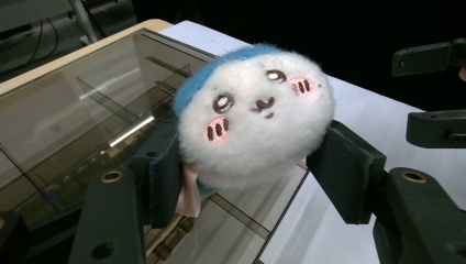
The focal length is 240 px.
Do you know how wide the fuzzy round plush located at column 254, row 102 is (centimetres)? 6 centimetres
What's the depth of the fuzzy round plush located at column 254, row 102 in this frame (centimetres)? 8 centimetres
